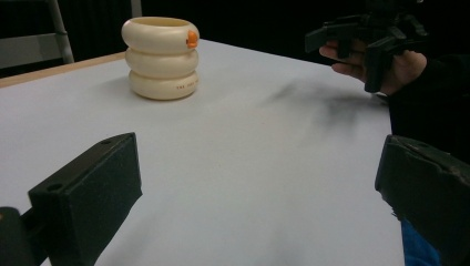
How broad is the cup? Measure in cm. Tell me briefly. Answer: Close to 10 cm.
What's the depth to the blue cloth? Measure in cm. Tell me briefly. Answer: Estimated at 18 cm.
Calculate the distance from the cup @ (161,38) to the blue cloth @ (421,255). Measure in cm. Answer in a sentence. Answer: They're about 34 cm apart.
